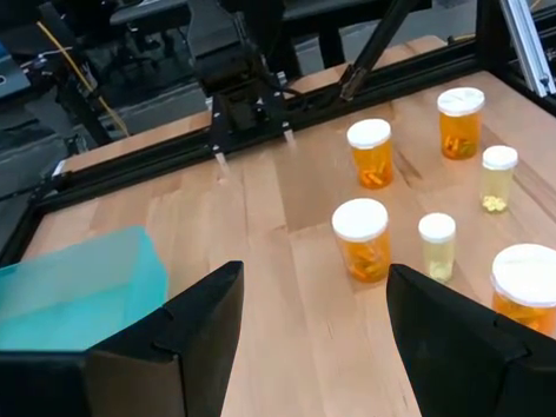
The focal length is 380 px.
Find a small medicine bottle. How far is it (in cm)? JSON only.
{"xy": [362, 216], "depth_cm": 31.6}
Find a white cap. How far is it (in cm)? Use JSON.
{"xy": [534, 277], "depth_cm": 23.6}
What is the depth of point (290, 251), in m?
0.403
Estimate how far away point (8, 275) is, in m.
0.415
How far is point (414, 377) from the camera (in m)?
0.088
